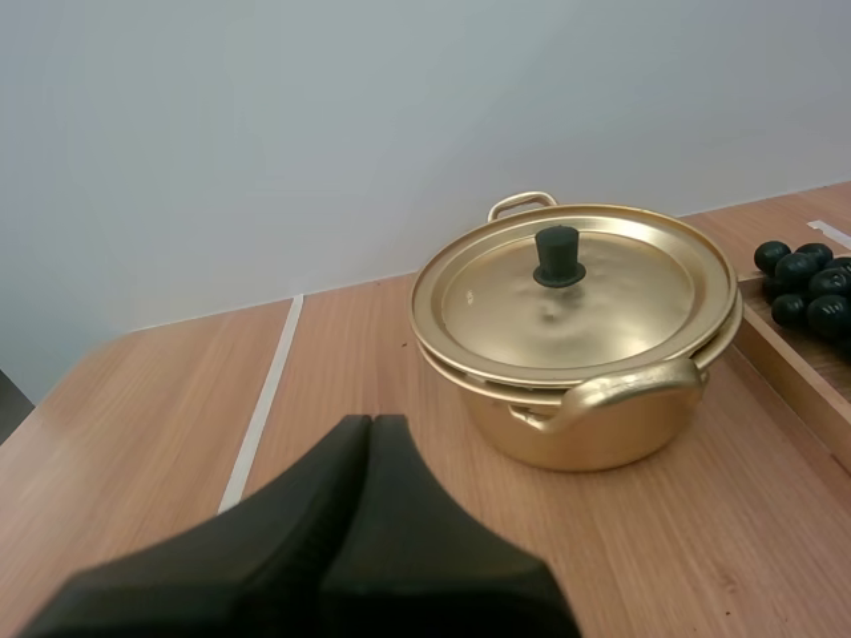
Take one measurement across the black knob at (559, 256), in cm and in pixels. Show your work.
Actual size ≈ 3.2 cm
Opposite edges: (559, 226), (559, 287)
Size in the image = 287 - 226 = 61 px
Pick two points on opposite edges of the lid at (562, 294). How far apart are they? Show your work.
Actual size ≈ 16.6 cm
Opposite edges: (416, 332), (722, 254)
Size in the image = sqrt((722 - 416)^2 + (332 - 254)^2) = 316 px
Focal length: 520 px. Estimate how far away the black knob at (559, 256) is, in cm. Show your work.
Depth = focal length * actual size / size in the image = 520 * 3.2 / 61 = 27.3 cm
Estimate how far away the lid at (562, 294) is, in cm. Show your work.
Depth = focal length * actual size / size in the image = 520 * 16.6 / 316 = 27.3 cm
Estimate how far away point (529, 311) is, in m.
0.26
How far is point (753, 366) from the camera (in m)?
0.30
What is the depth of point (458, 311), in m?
0.28
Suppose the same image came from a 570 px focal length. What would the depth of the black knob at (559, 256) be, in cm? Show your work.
Depth = focal length * actual size / size in the image = 570 * 3.2 / 61 = 29.9 cm
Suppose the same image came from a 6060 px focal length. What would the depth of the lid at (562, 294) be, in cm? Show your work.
Depth = focal length * actual size / size in the image = 6060 * 16.6 / 316 = 318.3 cm
